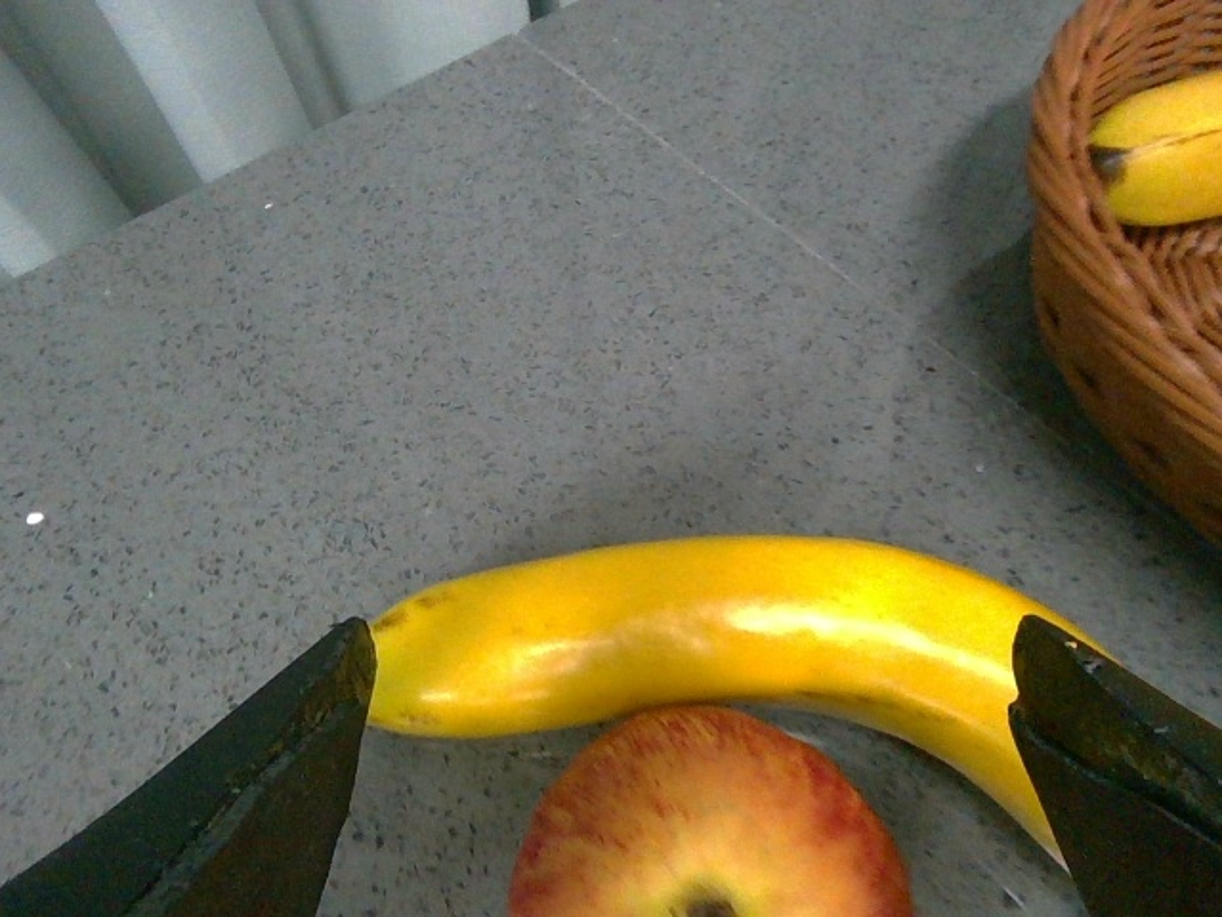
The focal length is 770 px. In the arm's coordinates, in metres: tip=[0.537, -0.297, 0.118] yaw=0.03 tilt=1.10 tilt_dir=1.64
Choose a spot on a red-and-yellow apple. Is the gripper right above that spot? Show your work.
Red-and-yellow apple: at (694, 812)
Spot straight below the gripper: (670, 701)
Offset right in the picture ~ 0.002 m
Offset up in the picture ~ -0.020 m
Picture right, in the arm's axes = (cos(yaw), sin(yaw)) = (cos(0.03), sin(0.03)) = (1.000, 0.030)
Picture up, in the arm's axes = (-sin(yaw), cos(yaw)) = (-0.030, 1.000)
Move = offset right * picture right + offset up * picture up = 0.002 * (1.000, 0.030) + (-0.020) * (-0.030, 1.000) = (0.003, -0.020) m
Goal = tip + move = (0.537, -0.297) + (0.003, -0.020) = (0.540, -0.317) m
Distance to move = sqrt(0.003**2 + (-0.020)**2) = 0.02022 m
Lined up (within 0.02 m)? 0.02022 >= 0.02, so no
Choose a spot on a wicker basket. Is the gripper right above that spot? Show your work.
Wicker basket: at (1127, 297)
Spot straight below the gripper: (670, 701)
Offset right in the picture ~ 0.098 m
Offset up in the picture ~ 0.080 m
Picture right, in the arm's axes = (cos(yaw), sin(yaw)) = (cos(0.03), sin(0.03)) = (1.000, 0.030)
Picture up, in the arm's axes = (-sin(yaw), cos(yaw)) = (-0.030, 1.000)
Move = offset right * picture right + offset up * picture up = 0.098 * (1.000, 0.030) + 0.080 * (-0.030, 1.000) = (0.096, 0.083) m
Goal = tip + move = (0.537, -0.297) + (0.096, 0.083) = (0.633, -0.214) m
Distance to move = sqrt(0.096**2 + 0.083**2) = 0.127 m
Lined up (within 0.02 m)? 0.127 >= 0.02, so no
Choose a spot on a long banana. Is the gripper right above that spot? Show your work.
Long banana: at (884, 639)
Spot straight below the gripper: (670, 701)
Offset right in the picture ~ 0.039 m
Offset up in the picture ~ 0.012 m
Picture right, in the arm's axes = (cos(yaw), sin(yaw)) = (cos(0.03), sin(0.03)) = (1.000, 0.030)
Picture up, in the arm's axes = (-sin(yaw), cos(yaw)) = (-0.030, 1.000)
Move = offset right * picture right + offset up * picture up = 0.039 * (1.000, 0.030) + 0.012 * (-0.030, 1.000) = (0.039, 0.013) m
Goal = tip + move = (0.537, -0.297) + (0.039, 0.013) = (0.576, -0.284) m
Distance to move = sqrt(0.039**2 + 0.013**2) = 0.041 m
Lined up (within 0.02 m)? 0.041 >= 0.02, so no
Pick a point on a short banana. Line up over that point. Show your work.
Short banana: at (1156, 144)
Spot straight below the gripper: (670, 701)
Offset right in the picture ~ 0.137 m
Offset up in the picture ~ 0.150 m
Picture right, in the arm's axes = (cos(yaw), sin(yaw)) = (cos(0.03), sin(0.03)) = (1.000, 0.030)
Picture up, in the arm's axes = (-sin(yaw), cos(yaw)) = (-0.030, 1.000)
Move = offset right * picture right + offset up * picture up = 0.137 * (1.000, 0.030) + 0.150 * (-0.030, 1.000) = (0.133, 0.154) m
Goal = tip + move = (0.537, -0.297) + (0.133, 0.154) = (0.670, -0.143) m
Distance to move = sqrt(0.133**2 + 0.154**2) = 0.203 m
Lined up to begin with (within 0.02 m)? 0.203 >= 0.02, so no
